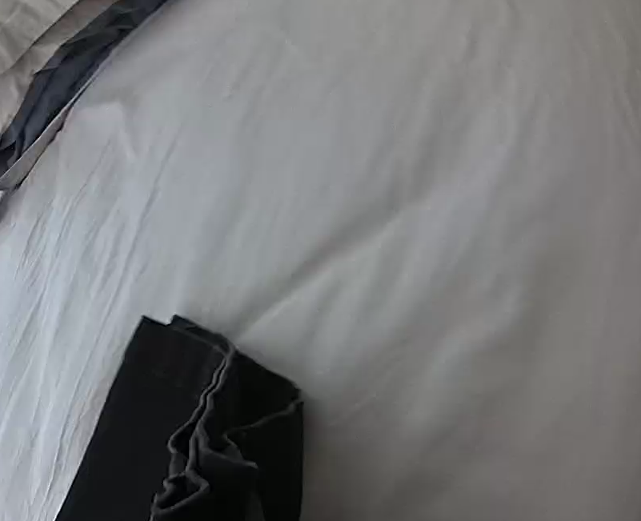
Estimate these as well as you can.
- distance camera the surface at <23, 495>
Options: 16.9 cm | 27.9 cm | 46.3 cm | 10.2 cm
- 27.9 cm
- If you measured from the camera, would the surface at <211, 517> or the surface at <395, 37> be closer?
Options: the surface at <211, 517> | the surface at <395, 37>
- the surface at <211, 517>
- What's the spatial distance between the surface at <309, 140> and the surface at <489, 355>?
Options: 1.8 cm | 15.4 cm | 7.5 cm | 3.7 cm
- 15.4 cm
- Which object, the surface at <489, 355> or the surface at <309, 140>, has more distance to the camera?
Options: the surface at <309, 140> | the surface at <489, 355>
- the surface at <309, 140>
